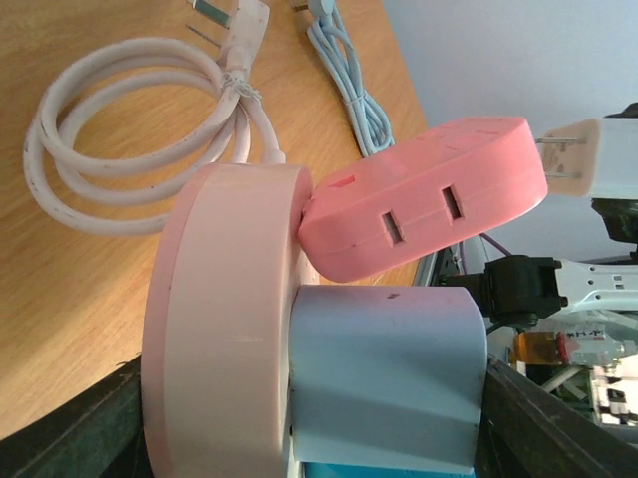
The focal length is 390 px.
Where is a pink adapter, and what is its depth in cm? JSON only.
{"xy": [444, 186], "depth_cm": 7.9}
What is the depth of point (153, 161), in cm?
14.5
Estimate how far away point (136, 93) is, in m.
0.226
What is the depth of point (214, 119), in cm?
15.1
